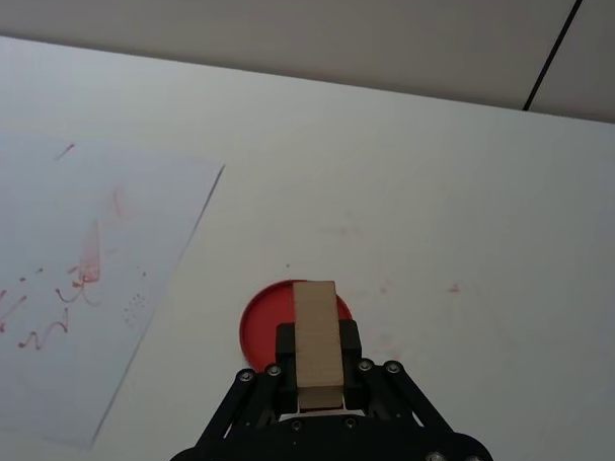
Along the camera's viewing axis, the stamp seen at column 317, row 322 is 0.15 meters out.
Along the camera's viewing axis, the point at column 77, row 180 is 0.30 meters out.
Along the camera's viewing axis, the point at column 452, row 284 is 0.26 meters out.
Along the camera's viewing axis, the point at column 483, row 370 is 0.23 meters out.
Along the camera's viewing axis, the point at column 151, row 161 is 0.31 meters out.
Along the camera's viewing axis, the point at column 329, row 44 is 0.37 meters out.
